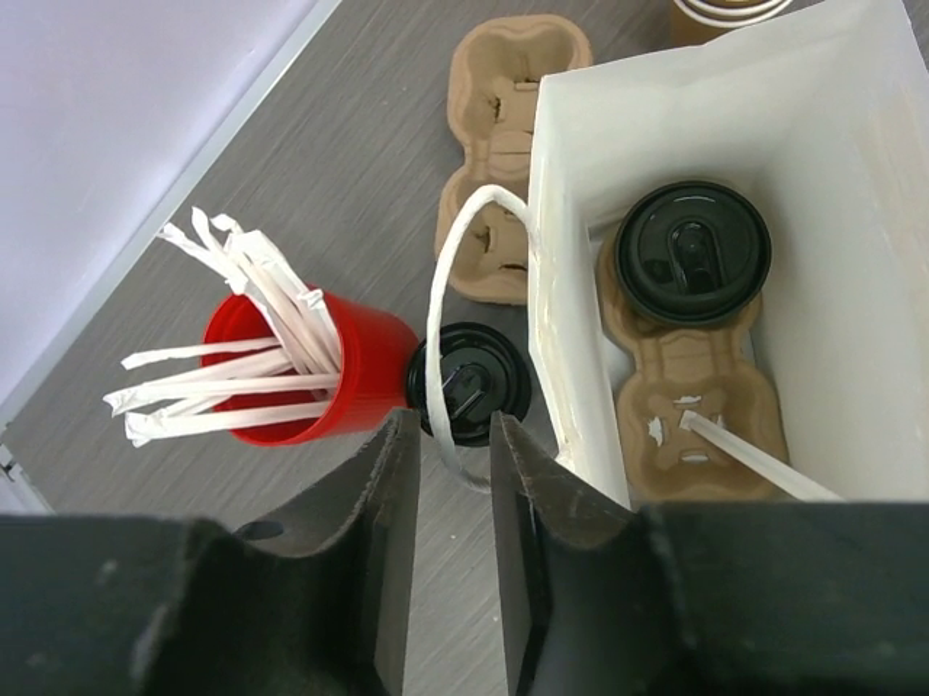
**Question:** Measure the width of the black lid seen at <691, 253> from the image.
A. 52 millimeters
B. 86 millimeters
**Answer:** B

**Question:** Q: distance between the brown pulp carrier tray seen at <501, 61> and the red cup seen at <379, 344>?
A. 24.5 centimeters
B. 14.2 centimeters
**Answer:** A

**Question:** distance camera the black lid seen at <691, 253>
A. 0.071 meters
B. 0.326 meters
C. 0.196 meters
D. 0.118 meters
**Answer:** B

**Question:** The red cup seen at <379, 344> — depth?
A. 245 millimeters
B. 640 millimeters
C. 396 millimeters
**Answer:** C

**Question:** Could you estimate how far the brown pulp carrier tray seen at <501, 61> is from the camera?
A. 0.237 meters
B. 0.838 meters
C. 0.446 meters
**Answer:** C

